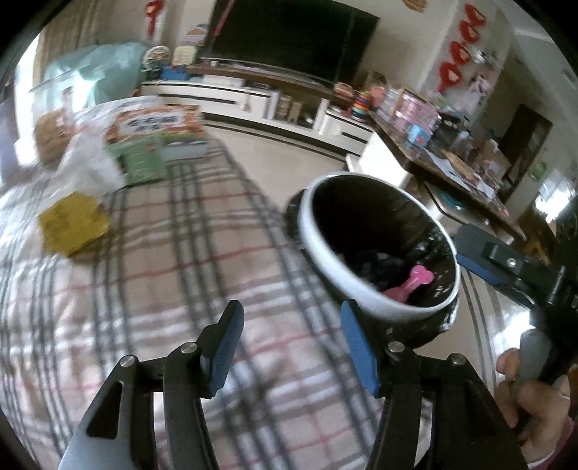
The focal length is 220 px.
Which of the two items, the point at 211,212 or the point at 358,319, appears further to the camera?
the point at 211,212

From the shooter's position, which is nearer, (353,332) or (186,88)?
(353,332)

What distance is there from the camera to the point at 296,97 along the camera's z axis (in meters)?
1.46

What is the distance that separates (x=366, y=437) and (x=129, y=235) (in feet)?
0.80

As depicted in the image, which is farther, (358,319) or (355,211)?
(355,211)

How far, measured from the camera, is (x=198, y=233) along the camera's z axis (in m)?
0.18

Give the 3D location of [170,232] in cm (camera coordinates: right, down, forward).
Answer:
(-10.4, -1.4, 17.5)

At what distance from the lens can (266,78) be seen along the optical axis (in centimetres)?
125.4

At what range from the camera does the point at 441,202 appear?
98.2 centimetres

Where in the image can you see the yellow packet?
(72,224)

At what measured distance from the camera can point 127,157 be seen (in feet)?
0.60

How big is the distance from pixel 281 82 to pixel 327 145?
59.5 cm

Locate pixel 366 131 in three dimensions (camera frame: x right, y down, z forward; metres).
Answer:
(0.542, -0.867, 1.446)

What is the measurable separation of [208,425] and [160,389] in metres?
0.06

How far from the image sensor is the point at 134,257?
0.15m

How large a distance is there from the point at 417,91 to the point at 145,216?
2.22 meters

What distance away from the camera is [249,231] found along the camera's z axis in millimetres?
197

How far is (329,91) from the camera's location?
1.35 meters
